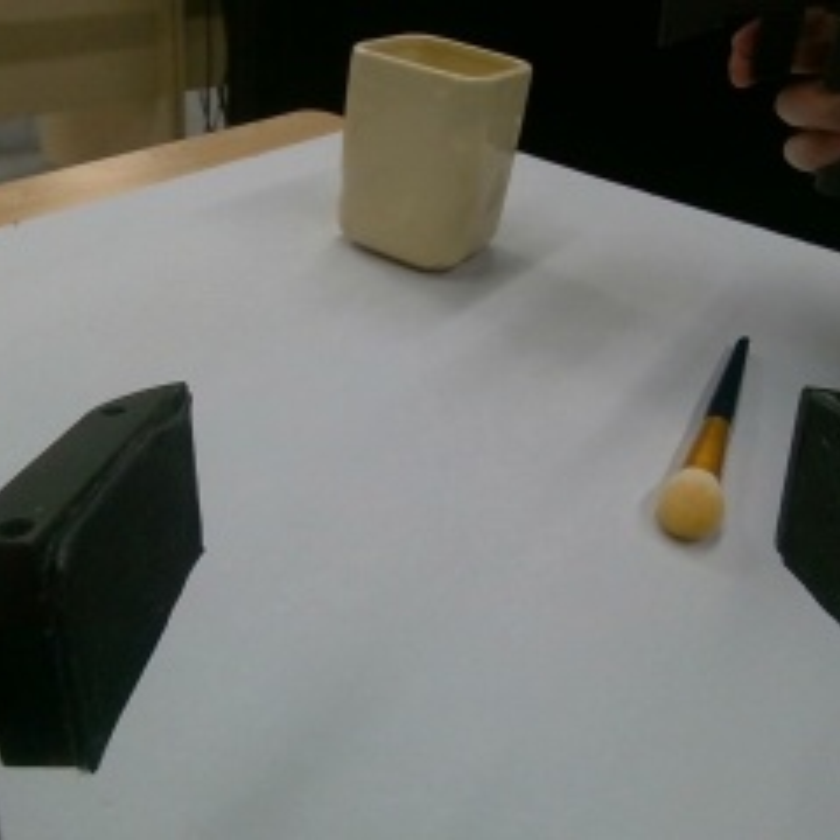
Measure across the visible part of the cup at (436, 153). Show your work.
True size ≈ 9.5 cm
Opposite edges: (343, 135), (508, 168)
Apparent size = sqrt((508 - 343)^2 + (168 - 135)^2) = 168 px
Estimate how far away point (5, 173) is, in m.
2.12
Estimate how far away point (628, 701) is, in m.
0.23
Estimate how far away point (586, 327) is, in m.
0.42
